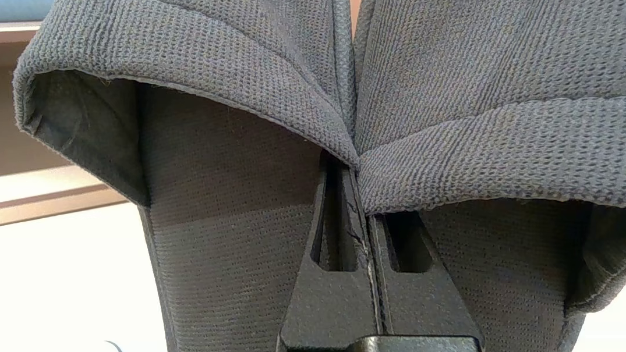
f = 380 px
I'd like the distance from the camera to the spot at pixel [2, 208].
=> 78.1 cm
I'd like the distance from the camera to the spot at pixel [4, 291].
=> 72.8 cm
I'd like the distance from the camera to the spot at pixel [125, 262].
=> 78.8 cm
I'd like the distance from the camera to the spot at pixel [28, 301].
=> 71.9 cm
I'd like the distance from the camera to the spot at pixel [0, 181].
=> 80.8 cm
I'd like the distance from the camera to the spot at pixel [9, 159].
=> 84.7 cm
